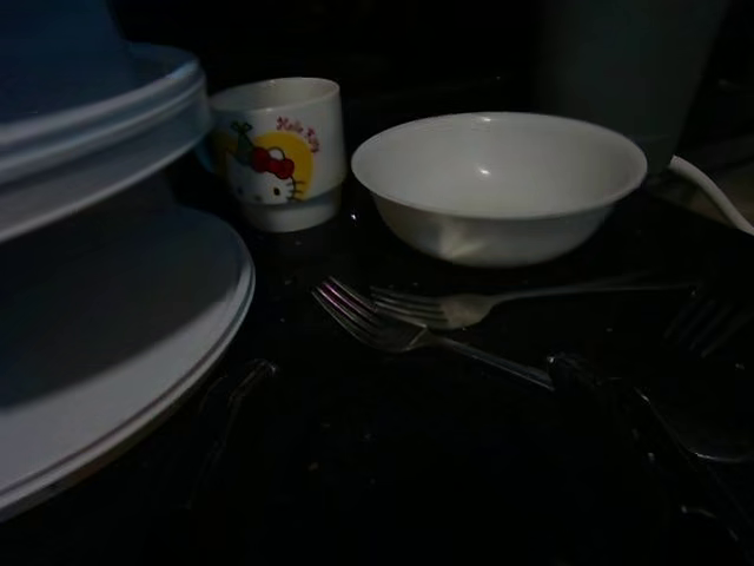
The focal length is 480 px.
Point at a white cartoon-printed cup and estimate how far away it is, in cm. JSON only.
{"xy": [276, 136], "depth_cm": 26.8}
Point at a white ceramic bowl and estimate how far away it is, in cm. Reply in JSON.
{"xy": [496, 189], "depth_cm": 31.0}
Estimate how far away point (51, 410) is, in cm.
17.9
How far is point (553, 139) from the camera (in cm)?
30.6
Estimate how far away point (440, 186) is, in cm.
30.6
